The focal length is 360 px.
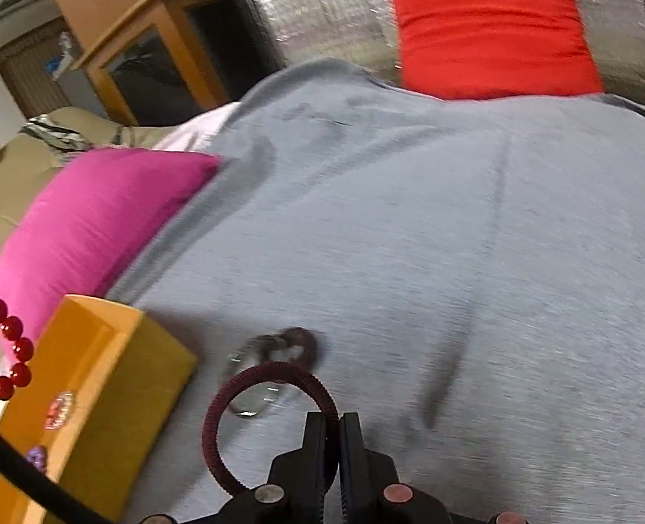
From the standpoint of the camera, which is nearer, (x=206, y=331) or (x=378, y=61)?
(x=206, y=331)

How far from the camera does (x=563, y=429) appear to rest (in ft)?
0.44

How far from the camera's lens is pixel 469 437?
153mm

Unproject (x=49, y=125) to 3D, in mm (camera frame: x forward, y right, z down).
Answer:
(777, -769, -435)

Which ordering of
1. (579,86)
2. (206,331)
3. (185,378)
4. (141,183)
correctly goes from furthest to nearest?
(579,86) → (141,183) → (206,331) → (185,378)

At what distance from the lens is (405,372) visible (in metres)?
0.20

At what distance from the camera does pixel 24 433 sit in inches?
10.38

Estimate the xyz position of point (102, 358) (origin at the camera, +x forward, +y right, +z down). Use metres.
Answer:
(0.318, -0.229, 0.090)

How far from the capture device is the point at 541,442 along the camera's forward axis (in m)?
0.14

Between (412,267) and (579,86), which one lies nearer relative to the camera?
(412,267)

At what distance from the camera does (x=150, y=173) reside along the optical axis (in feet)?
1.44

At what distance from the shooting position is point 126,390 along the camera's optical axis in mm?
206

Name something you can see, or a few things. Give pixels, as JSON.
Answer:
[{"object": "dark maroon ring bracelet", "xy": [261, 377]}]

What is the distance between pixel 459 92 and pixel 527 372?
568 mm

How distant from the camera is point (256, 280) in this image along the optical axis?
31.9cm

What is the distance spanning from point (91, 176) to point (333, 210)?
364 mm

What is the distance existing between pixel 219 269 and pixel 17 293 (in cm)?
29.2

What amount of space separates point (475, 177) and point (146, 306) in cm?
36.5
